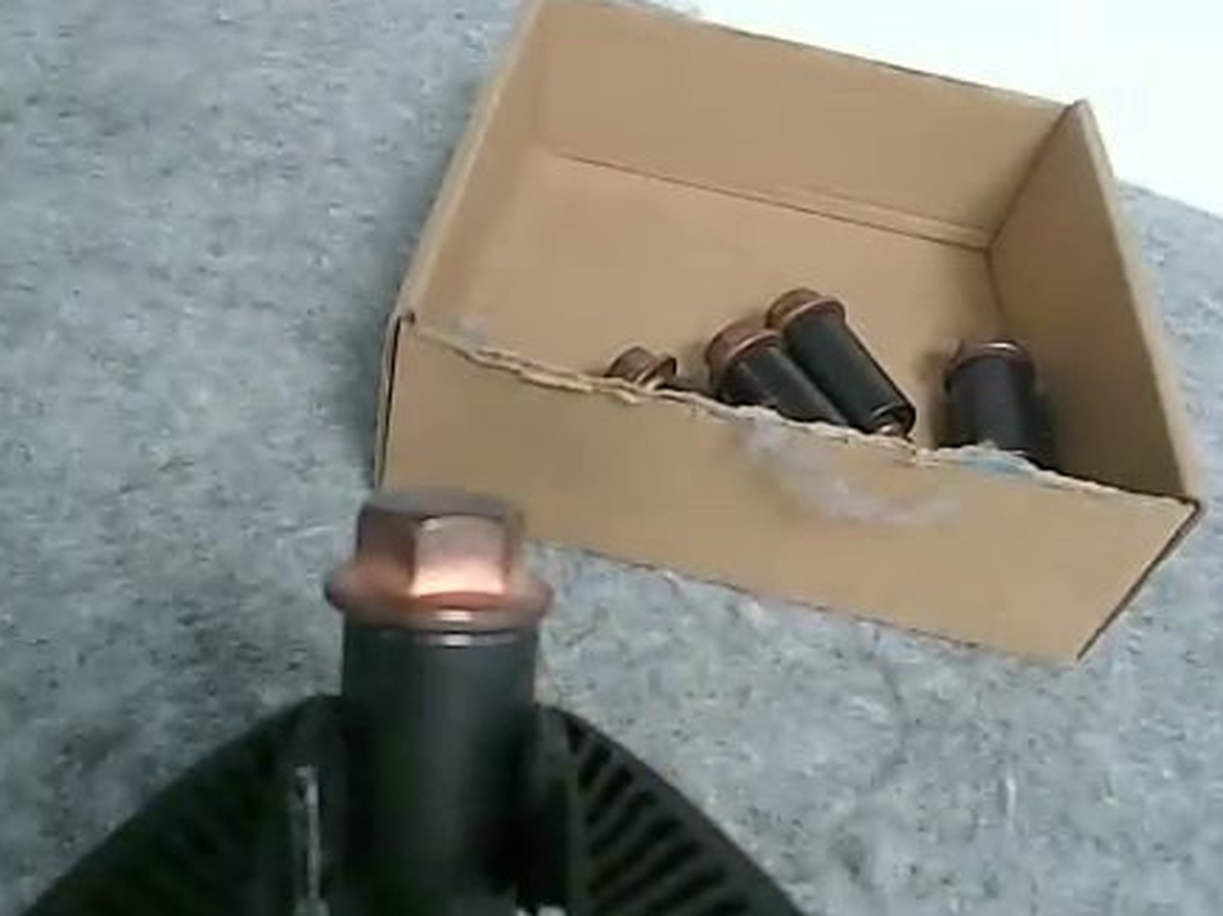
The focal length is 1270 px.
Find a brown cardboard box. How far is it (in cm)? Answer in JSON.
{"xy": [663, 170], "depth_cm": 36.6}
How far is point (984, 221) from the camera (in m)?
0.359
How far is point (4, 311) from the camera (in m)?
0.291
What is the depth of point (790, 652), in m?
0.254
